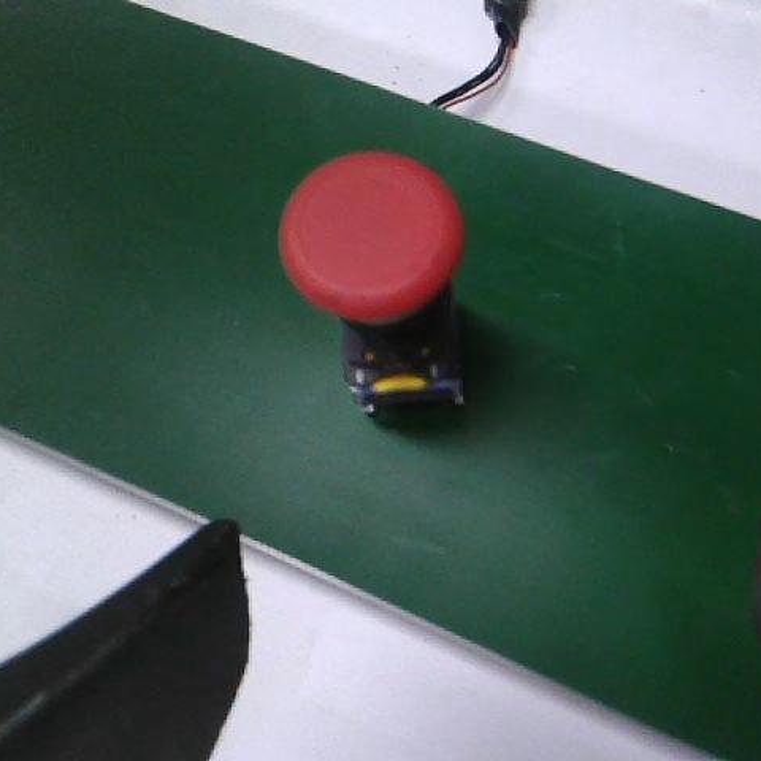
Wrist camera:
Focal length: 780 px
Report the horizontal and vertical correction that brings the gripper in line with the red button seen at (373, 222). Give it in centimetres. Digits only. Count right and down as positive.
[-2.9, -4.1]

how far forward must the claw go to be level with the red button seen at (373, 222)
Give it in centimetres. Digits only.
6.2

